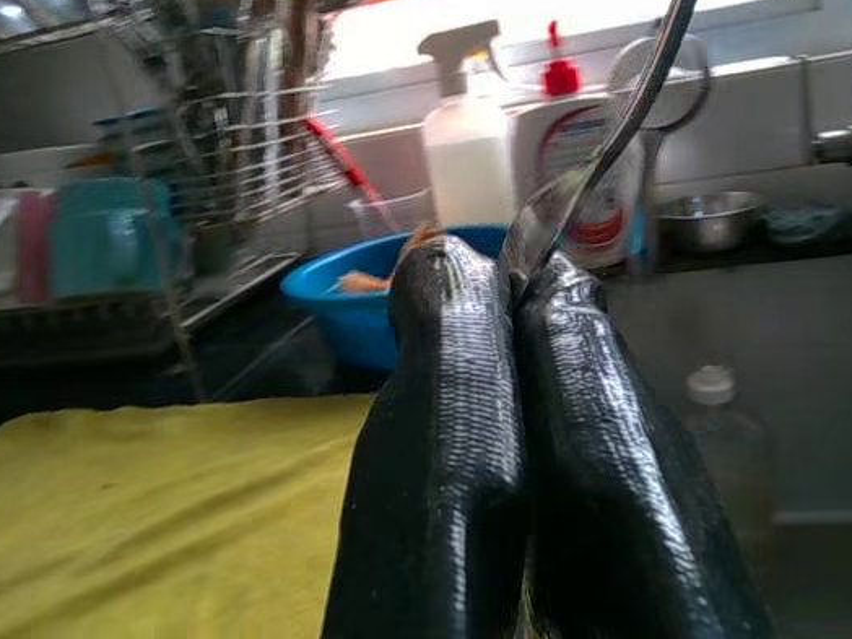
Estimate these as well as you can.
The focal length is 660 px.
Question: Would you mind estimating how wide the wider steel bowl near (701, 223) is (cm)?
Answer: approx. 6.7 cm

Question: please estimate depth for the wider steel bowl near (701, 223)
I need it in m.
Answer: approx. 0.476 m

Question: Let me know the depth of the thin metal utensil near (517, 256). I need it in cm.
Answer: approx. 9.6 cm

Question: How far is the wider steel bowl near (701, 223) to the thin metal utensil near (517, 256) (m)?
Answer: approx. 0.418 m

